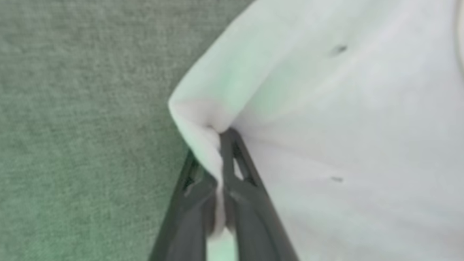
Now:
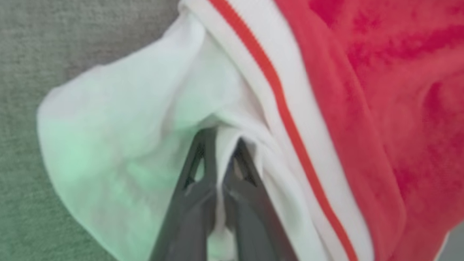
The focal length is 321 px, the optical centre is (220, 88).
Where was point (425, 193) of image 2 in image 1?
out of view
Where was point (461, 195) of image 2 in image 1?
out of view
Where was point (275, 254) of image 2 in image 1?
on the gripper
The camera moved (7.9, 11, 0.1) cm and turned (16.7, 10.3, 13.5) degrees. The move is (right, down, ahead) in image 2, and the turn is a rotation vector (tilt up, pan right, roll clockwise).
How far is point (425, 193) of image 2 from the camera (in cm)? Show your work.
Same point in image 1: out of view, so can't triangulate
Depth ≈ 13.4 cm
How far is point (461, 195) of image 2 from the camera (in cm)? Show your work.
Same point in image 1: out of view, so can't triangulate
Depth ≈ 13.3 cm
